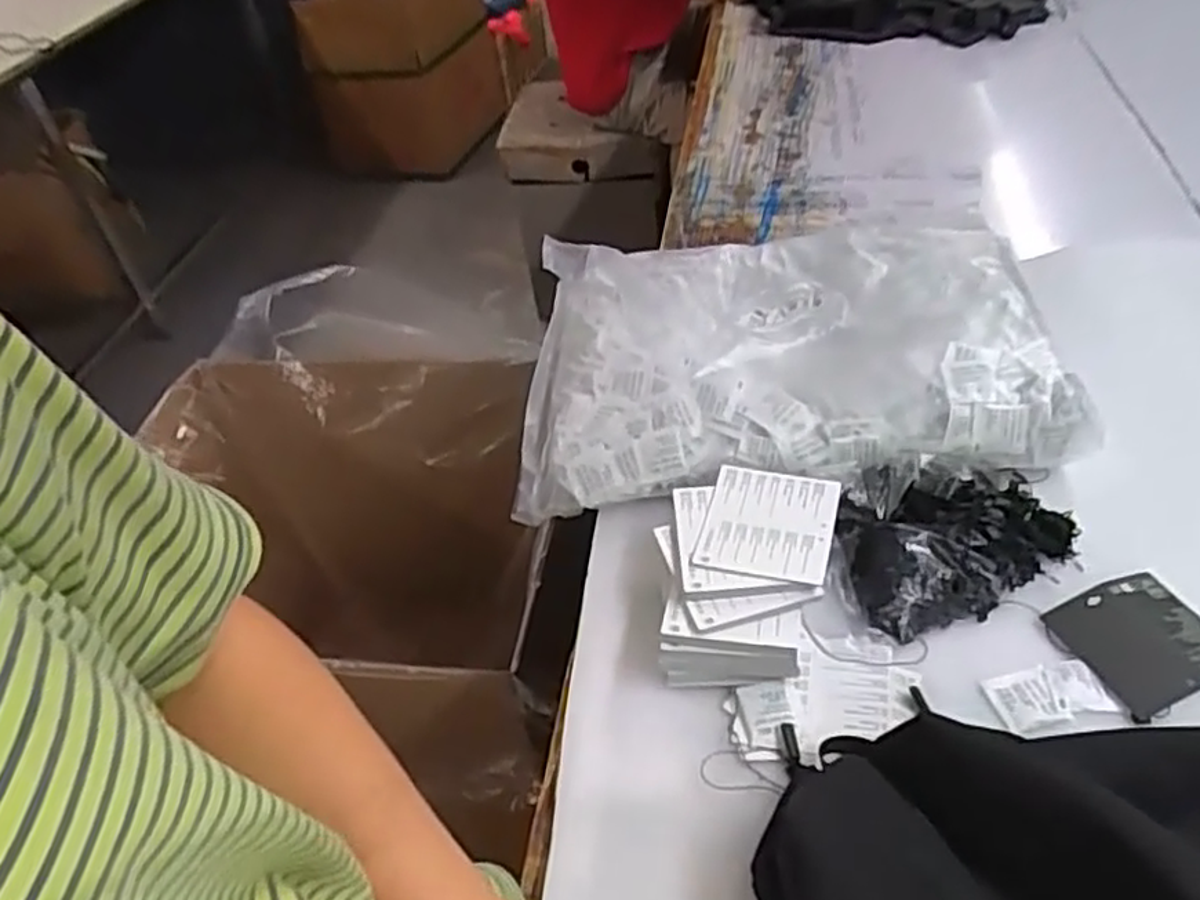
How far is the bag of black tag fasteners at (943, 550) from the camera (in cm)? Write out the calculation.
Opposite edges: (835, 532), (1079, 532)
Actual size ≈ 17.9 cm
Apparent size = 1079 − 835 = 244 px
Focal length ≈ 870 px
Distance from the camera = focal length × actual size / apparent size = 870 × 17.9 / 244 = 63.8 cm
